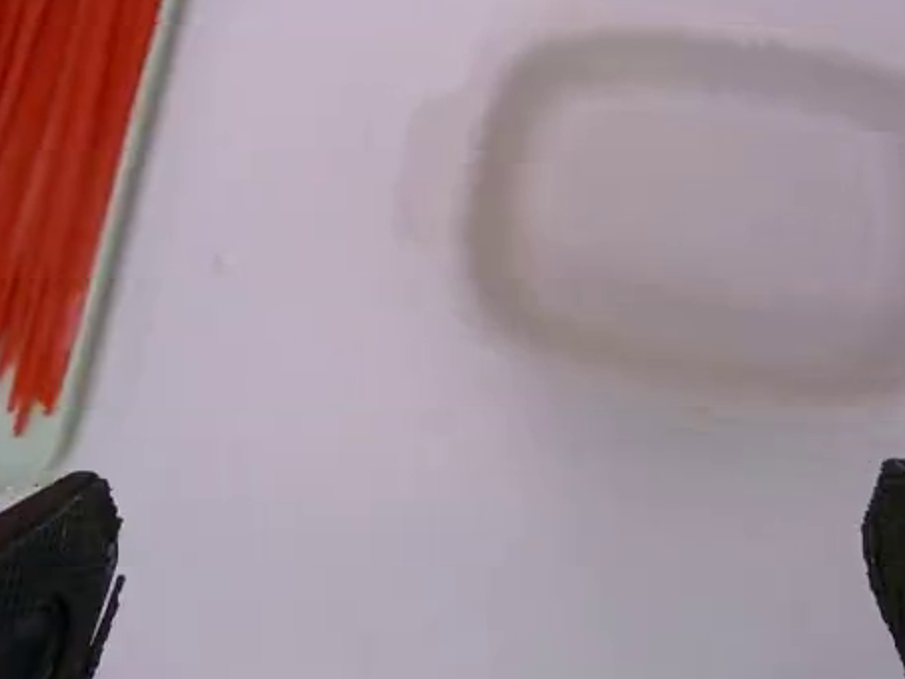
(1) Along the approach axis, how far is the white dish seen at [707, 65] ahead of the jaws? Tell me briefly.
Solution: I'd say 0.249 meters.
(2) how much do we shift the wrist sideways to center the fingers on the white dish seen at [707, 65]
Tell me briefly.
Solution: 0.088 meters to the right, roughly.
